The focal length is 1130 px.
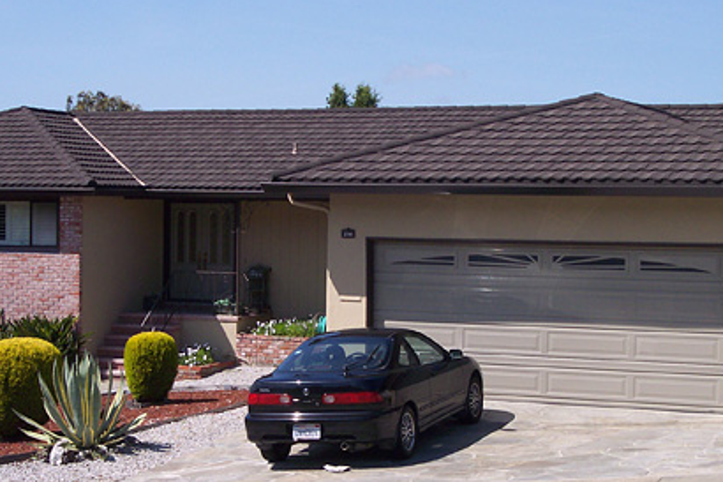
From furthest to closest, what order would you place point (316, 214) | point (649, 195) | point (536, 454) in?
1. point (316, 214)
2. point (649, 195)
3. point (536, 454)

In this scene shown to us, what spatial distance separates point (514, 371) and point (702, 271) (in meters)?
3.04

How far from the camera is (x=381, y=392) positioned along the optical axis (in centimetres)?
1210

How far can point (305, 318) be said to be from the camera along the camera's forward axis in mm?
21570

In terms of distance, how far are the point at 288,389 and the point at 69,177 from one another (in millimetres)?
9825

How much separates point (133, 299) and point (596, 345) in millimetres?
9921

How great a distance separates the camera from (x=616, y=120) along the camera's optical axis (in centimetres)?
1742

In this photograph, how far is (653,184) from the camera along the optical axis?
1522 centimetres

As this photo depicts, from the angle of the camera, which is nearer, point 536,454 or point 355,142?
point 536,454

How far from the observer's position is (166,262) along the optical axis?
75.1 feet

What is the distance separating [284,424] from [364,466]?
1100mm

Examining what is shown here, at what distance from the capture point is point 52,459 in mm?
13271

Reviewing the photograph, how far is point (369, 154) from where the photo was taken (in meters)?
17.7

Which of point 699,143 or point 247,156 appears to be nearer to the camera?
point 699,143

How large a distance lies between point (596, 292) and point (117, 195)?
9.34m

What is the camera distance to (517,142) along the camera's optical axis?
56.6 feet

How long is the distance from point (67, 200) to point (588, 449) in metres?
11.3

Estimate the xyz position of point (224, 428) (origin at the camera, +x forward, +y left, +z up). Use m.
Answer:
(15.13, 1.83, -2.51)

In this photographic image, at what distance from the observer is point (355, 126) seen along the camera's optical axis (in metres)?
23.4

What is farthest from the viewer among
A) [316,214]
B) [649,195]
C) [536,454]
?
[316,214]

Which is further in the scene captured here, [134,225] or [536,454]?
[134,225]

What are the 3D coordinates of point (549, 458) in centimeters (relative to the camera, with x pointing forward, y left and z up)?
(1265, -210, -242)

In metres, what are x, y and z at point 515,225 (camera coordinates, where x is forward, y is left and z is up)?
(16.54, -2.25, 0.23)
